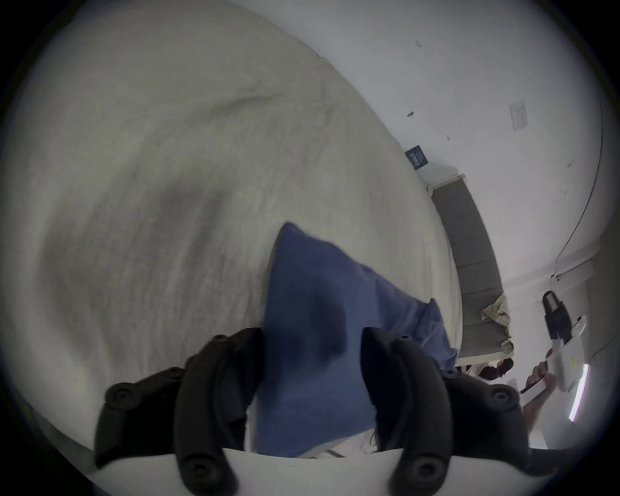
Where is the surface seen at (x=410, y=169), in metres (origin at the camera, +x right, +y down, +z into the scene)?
(0.508, -0.404, 0.793)

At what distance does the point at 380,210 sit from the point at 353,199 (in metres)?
0.087

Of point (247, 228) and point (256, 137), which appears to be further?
point (256, 137)

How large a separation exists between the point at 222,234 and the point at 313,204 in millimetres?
95

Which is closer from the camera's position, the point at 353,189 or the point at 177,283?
the point at 177,283

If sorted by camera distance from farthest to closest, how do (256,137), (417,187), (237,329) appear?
(417,187)
(256,137)
(237,329)

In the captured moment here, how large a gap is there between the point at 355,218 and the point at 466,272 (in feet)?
3.130

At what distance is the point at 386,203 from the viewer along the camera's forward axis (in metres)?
0.335

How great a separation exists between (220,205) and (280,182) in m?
0.061

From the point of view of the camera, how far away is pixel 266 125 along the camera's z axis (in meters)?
0.155

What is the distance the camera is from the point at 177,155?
0.300 feet

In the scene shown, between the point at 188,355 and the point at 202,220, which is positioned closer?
the point at 188,355

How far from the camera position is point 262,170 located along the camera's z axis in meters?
0.140

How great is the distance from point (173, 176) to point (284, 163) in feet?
0.329

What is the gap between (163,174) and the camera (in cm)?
8.4

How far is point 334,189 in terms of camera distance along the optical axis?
0.682 feet

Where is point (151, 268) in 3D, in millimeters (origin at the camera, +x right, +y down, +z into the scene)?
(-82, 10, 71)

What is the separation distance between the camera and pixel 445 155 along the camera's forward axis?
934 millimetres

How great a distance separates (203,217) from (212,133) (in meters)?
0.074

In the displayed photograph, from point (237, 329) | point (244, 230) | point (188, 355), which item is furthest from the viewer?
point (244, 230)

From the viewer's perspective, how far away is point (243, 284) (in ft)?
0.351

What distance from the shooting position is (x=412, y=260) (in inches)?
14.70

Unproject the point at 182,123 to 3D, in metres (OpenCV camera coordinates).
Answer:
(-0.097, -0.094, 0.095)
